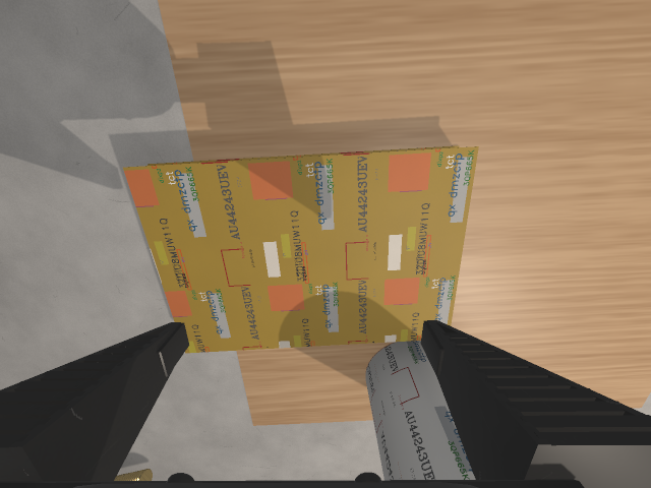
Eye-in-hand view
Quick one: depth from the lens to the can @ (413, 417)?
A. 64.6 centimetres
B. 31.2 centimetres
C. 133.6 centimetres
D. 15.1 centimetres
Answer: D.
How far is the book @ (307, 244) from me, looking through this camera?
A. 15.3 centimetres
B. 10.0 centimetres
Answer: A.
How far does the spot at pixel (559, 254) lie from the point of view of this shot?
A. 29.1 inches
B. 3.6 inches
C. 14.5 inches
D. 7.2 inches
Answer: D.
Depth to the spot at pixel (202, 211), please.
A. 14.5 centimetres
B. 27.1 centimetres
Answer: A.
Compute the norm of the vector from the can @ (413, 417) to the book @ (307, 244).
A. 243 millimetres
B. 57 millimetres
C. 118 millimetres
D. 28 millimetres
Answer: C.
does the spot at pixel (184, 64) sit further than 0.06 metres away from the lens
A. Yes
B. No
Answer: A.
